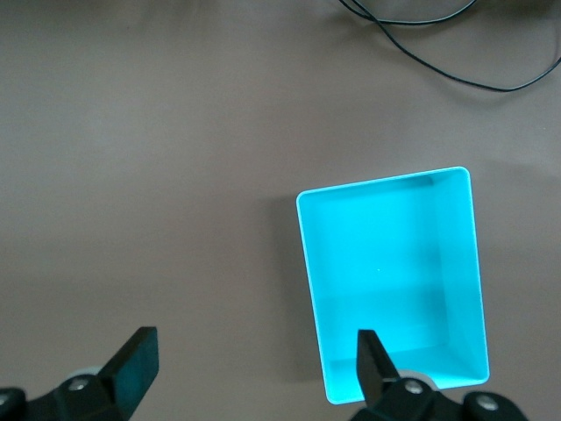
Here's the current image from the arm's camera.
* **the bin at pixel (389, 281) camera range (inches):** 23
* **the bin at pixel (389, 281) width (real) (inches):** 10
